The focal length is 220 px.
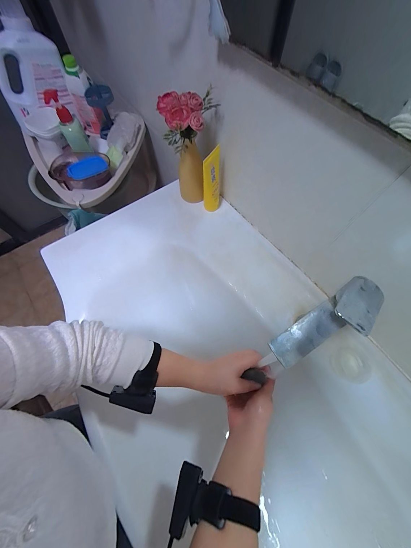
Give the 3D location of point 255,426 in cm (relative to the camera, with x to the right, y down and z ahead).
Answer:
(7.3, 22.6, 32.5)

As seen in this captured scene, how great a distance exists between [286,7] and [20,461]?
7.252 ft

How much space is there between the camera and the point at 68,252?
0.530m

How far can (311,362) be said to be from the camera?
437 mm

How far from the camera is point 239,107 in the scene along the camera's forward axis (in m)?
0.398

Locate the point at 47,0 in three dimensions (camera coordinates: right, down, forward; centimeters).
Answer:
(-56.9, -98.4, 79.1)

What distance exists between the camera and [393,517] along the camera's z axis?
1.176 ft

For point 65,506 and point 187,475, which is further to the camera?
point 187,475

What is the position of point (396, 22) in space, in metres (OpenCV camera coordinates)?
(1.018, -1.341, 1.169)

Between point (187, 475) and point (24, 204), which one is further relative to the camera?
point (24, 204)

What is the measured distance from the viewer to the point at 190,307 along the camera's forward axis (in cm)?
53.3

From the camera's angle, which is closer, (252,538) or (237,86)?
(252,538)

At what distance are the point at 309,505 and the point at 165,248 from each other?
584 mm

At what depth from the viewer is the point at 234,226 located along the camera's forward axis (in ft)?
1.763

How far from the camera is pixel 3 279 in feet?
5.056

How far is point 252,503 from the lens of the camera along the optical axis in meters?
0.266

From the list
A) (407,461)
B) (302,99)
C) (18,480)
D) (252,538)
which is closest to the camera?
(18,480)

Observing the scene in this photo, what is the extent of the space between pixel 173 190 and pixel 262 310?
0.385 meters

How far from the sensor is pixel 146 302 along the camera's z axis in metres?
0.538

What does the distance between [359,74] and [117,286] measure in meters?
1.893

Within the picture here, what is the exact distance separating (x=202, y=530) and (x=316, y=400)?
0.304 meters

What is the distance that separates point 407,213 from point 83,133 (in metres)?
0.750

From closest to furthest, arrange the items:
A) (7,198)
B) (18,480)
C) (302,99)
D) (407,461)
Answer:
(18,480)
(302,99)
(407,461)
(7,198)
